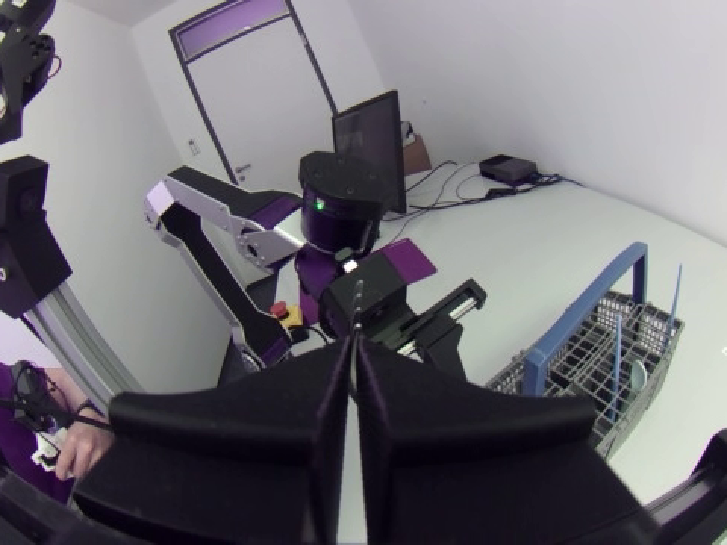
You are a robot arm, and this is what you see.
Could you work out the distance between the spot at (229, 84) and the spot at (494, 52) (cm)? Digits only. 227.3
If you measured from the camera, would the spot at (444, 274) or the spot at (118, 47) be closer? spot at (444, 274)
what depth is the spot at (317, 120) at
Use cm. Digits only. 263.1
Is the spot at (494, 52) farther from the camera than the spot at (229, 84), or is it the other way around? spot at (229, 84)
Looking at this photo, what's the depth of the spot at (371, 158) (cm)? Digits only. 114.8
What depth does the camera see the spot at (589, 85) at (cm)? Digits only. 65.3
